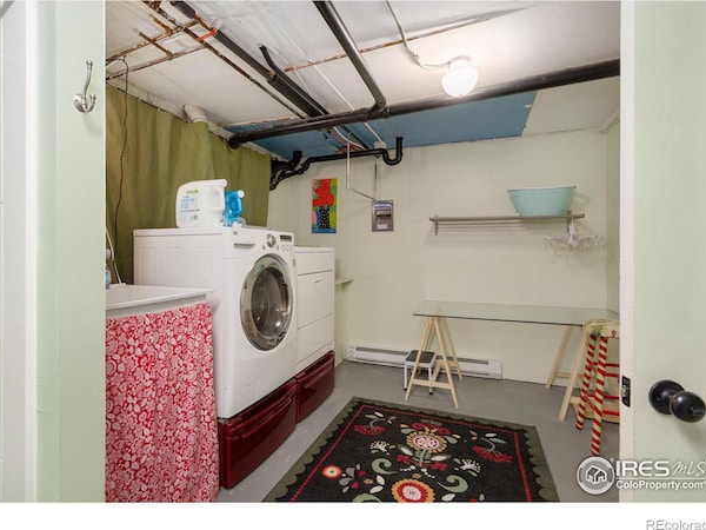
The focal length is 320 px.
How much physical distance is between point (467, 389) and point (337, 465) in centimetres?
149

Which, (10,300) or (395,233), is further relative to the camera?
(395,233)

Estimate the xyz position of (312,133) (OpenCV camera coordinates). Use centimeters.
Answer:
(-36, -116, 283)

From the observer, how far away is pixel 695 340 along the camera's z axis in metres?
0.61

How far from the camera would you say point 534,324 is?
9.84ft

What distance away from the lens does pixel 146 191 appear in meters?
2.07

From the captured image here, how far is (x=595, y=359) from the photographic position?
8.89 ft

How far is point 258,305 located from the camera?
187cm

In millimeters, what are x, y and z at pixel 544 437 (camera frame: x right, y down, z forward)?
(1238, 1122, 2122)

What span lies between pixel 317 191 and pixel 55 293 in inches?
122

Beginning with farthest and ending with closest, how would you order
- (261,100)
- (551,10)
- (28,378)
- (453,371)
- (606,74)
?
(453,371), (261,100), (606,74), (551,10), (28,378)

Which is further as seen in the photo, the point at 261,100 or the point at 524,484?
the point at 261,100

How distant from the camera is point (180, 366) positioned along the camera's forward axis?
134 cm

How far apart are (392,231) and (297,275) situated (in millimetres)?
1478

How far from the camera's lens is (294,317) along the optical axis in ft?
7.01

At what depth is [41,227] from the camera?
617 mm

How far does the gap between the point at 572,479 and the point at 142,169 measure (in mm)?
3080

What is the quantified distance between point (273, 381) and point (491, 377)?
2.15m

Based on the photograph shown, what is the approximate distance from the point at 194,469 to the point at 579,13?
264cm

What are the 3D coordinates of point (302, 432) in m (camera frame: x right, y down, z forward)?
(-0.34, 1.11, 2.12)

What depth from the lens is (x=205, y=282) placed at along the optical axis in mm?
1614

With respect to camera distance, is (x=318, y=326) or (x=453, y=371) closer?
(x=318, y=326)

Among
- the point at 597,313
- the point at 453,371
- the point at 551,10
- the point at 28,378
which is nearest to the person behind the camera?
the point at 28,378
